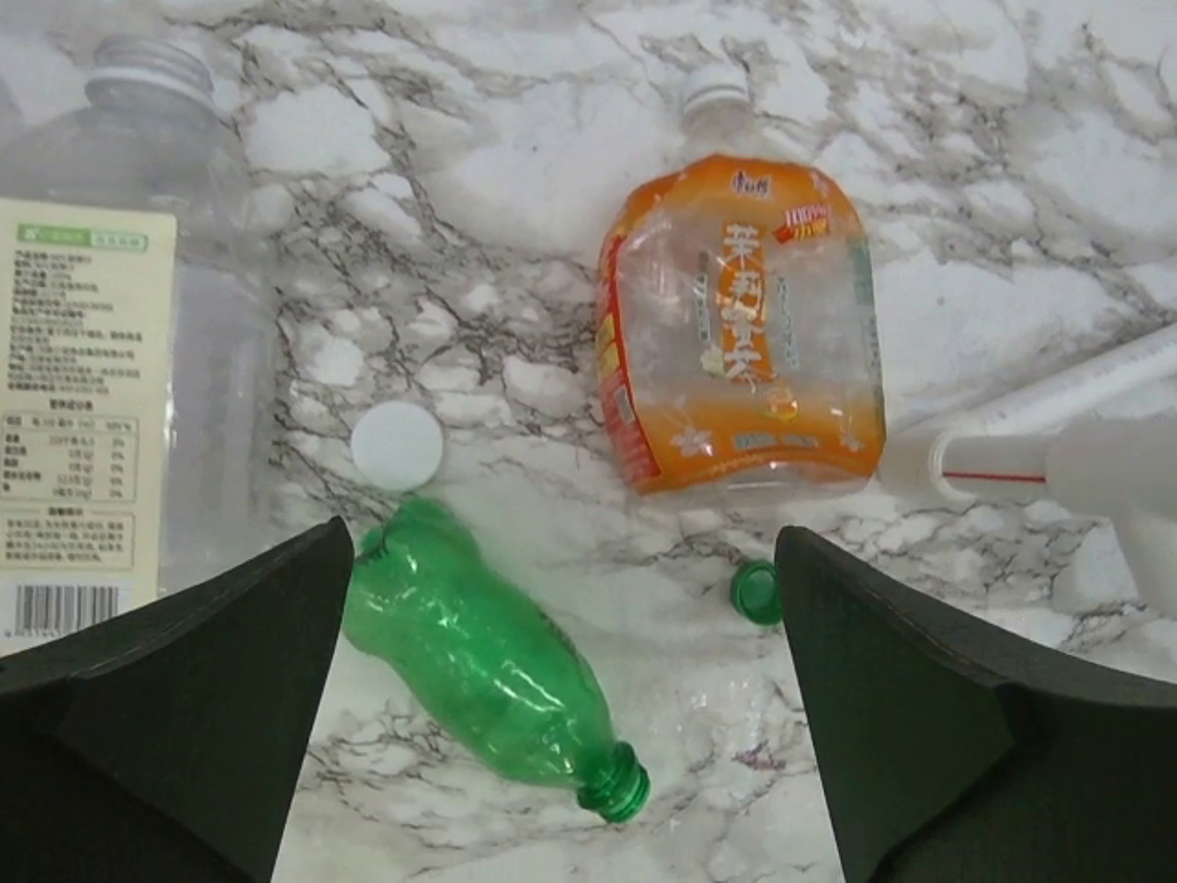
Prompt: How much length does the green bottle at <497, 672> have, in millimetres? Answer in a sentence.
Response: From one end to the other, the green bottle at <497, 672> is roughly 161 millimetres.

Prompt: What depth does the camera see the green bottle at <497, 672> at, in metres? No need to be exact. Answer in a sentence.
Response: From the viewpoint of this photo, the green bottle at <497, 672> is 0.27 metres away.

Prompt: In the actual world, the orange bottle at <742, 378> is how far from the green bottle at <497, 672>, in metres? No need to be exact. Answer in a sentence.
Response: Measured point to point, the orange bottle at <742, 378> and the green bottle at <497, 672> are 0.15 metres apart.

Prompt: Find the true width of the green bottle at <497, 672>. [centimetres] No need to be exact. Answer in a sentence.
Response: The width across the green bottle at <497, 672> works out to 6 centimetres.

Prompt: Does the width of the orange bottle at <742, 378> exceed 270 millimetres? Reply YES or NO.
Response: NO.

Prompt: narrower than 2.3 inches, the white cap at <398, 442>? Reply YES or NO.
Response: YES.

